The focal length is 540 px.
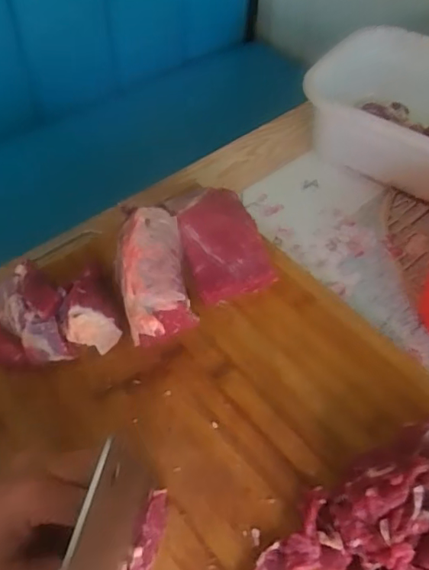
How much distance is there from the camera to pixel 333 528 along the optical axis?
1.265ft

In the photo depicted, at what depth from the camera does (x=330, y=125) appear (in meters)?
0.653

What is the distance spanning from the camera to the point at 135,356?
47.6 cm

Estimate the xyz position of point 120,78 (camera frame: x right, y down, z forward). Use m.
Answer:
(-0.269, -0.592, 1.492)

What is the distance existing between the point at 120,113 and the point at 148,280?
1.247 metres

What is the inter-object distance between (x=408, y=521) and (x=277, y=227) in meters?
0.380

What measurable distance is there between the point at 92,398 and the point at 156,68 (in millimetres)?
1258

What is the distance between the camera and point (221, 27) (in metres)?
1.391

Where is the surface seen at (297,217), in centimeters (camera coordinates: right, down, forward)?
(10.3, -8.4, 65.8)

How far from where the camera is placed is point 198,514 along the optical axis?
1.313ft

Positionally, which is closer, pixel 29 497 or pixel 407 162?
pixel 29 497

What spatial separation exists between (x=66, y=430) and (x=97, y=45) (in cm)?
126.5

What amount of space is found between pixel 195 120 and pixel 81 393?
126.8 cm

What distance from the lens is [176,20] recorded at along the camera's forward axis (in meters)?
1.365

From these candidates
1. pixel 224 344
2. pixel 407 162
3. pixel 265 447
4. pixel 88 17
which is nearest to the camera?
pixel 265 447

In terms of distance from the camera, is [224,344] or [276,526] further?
[224,344]

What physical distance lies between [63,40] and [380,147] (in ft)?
3.577

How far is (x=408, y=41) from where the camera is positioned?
0.786m

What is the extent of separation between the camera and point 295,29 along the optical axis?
1.392 m

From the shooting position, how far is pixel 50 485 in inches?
13.70

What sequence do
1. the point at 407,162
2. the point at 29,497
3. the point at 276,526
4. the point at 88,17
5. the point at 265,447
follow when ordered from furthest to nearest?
the point at 88,17, the point at 407,162, the point at 265,447, the point at 276,526, the point at 29,497

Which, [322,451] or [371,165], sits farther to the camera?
[371,165]

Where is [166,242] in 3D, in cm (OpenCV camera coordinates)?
(-4.3, -3.8, 47.6)
